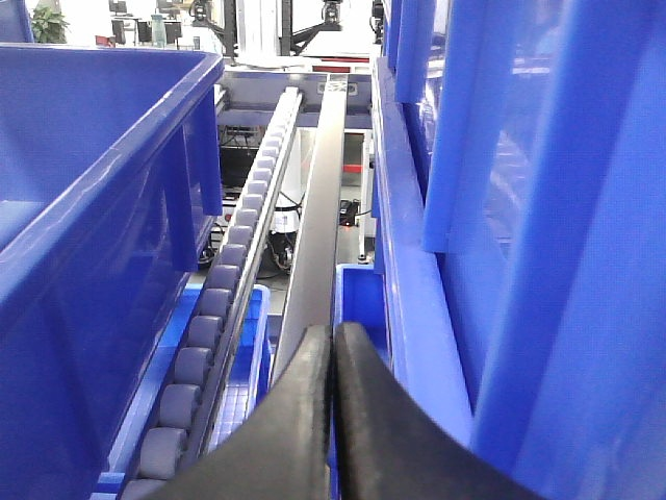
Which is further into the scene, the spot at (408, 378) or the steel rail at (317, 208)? The steel rail at (317, 208)
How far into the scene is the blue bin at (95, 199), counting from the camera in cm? Roughly 24.5 centimetres
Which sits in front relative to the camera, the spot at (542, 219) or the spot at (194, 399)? The spot at (542, 219)
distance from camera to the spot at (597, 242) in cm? Roughly 11.4 centimetres
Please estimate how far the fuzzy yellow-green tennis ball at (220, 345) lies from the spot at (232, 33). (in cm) Fuzzy yellow-green tennis ball not visible
